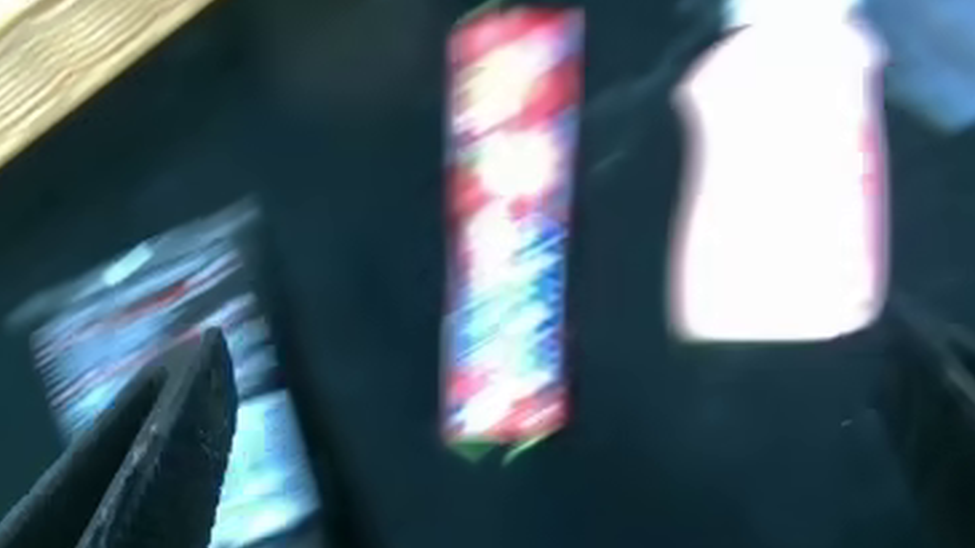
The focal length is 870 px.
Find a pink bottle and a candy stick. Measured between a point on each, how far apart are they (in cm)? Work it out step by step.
Pink bottle: pixel (786, 177), depth: about 25.4 cm
Candy stick: pixel (514, 223), depth: about 26.0 cm
Gap across the image: about 8.1 cm
Depth gap = 26.0 - 25.4 = 0.6 cm
Total distance = sqrt(gap across the image^2 + depth gap^2) = sqrt(8.1^2 + 0.6^2) = 8.1 cm
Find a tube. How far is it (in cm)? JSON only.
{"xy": [268, 469], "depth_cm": 24.8}
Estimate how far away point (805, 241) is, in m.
0.254
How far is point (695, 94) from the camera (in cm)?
26.1
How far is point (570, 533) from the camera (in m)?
0.286
